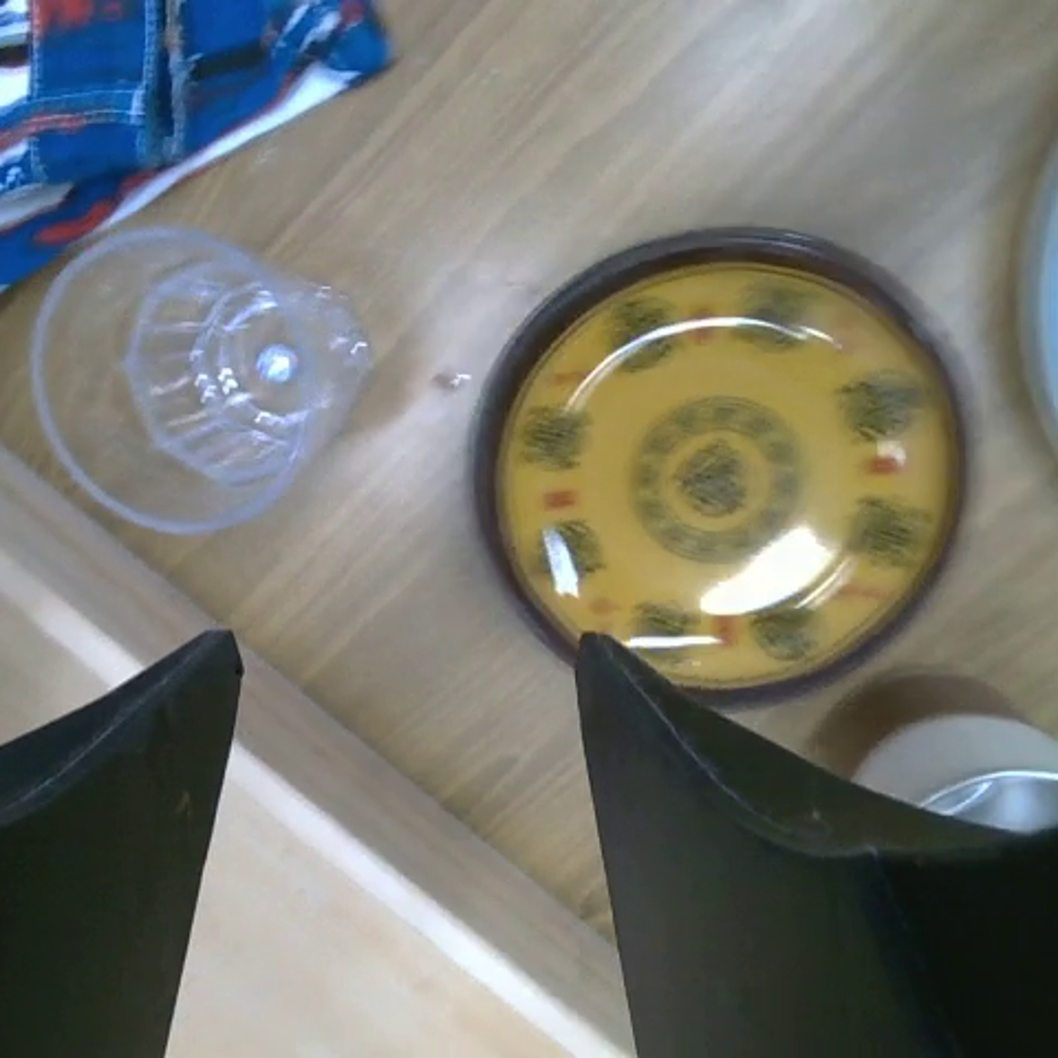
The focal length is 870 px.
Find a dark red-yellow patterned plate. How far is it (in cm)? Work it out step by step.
Location: (724, 452)
Edges: (494, 376), (950, 534)
Size in the image = √((950 - 494)² + (534 - 376)²) = 483 px
Actual size ≈ 15.0 cm
Depth = focal length × actual size / size in the image = 870 × 15.0 / 483 = 27.0 cm
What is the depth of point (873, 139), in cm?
26.9
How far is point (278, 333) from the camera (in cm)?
32.0
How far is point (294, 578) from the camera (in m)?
0.35
